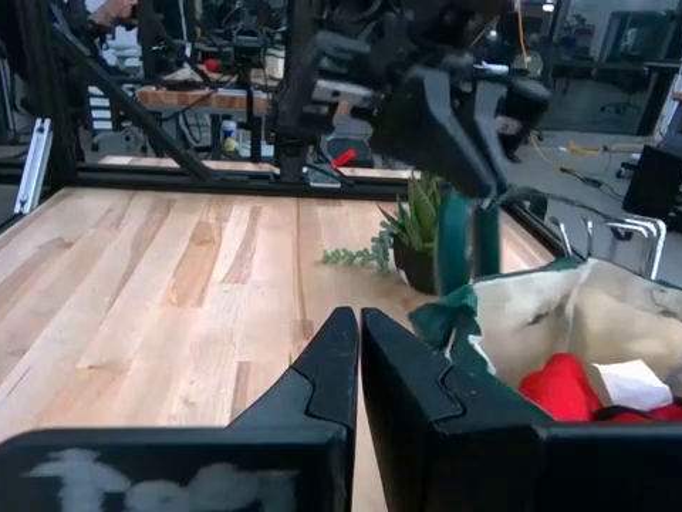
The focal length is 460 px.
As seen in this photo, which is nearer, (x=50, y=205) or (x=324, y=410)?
(x=324, y=410)

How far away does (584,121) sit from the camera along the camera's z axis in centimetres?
468.0

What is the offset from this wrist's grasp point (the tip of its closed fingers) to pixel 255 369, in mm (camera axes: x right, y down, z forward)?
(-79, 77, 279)

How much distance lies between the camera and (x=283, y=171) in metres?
0.782

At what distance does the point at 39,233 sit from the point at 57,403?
0.323 meters

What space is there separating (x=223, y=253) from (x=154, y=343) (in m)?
0.183

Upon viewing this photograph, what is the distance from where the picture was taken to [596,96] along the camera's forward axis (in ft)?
14.950

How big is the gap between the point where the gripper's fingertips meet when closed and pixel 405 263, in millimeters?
414

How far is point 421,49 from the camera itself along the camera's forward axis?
272 mm

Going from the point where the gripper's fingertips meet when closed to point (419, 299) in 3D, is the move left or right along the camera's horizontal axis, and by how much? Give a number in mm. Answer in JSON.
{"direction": "right", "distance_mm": 80}

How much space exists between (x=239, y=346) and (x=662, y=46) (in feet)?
17.094

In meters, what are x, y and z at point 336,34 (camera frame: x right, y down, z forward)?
(-0.003, -0.132, 0.275)

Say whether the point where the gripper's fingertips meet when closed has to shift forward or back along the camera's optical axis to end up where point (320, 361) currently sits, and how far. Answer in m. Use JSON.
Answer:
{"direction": "back", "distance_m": 0.034}

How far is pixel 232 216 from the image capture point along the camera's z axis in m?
0.673

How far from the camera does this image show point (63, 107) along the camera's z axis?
672 millimetres

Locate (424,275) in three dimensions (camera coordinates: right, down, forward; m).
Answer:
(0.090, 0.021, 0.508)

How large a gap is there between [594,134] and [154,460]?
5.522m

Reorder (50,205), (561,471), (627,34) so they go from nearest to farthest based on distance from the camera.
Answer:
(561,471)
(50,205)
(627,34)

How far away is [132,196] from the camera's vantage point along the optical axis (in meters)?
0.710

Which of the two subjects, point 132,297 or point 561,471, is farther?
point 132,297

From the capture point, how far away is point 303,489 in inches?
1.34

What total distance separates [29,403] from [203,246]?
0.923ft

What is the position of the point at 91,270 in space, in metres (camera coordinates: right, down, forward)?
(-0.279, 0.017, 0.503)

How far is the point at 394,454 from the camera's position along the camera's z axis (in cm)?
8.0

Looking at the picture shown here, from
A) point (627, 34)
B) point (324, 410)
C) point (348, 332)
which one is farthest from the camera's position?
point (627, 34)

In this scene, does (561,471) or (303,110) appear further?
(303,110)

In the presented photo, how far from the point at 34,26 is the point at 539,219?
0.797 meters
